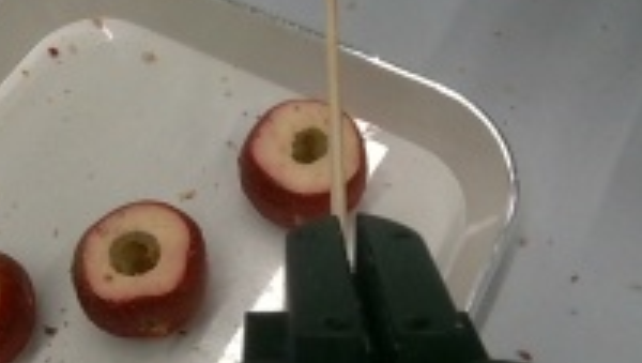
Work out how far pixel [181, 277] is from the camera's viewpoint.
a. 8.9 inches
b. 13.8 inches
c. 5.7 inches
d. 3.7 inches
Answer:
c. 5.7 inches
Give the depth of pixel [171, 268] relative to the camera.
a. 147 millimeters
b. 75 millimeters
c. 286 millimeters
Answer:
a. 147 millimeters
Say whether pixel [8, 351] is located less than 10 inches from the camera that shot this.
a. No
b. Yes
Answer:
b. Yes
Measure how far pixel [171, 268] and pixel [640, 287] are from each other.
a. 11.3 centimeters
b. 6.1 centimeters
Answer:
a. 11.3 centimeters
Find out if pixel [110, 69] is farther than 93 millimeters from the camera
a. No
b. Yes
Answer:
b. Yes
